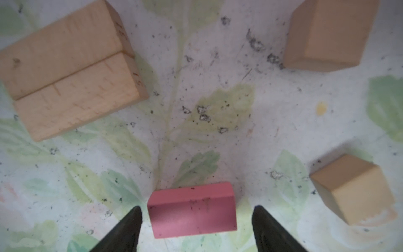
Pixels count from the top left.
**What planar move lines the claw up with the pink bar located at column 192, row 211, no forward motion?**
The offset is 0.3 cm to the left and 0.1 cm up.

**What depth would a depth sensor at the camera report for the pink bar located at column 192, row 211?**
Its depth is about 9.5 cm.

